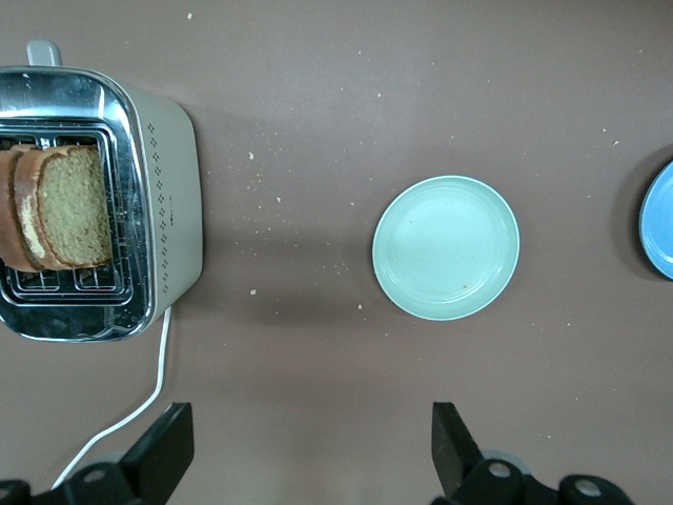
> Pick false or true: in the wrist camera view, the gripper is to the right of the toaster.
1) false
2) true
2) true
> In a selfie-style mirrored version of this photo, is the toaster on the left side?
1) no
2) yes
1) no
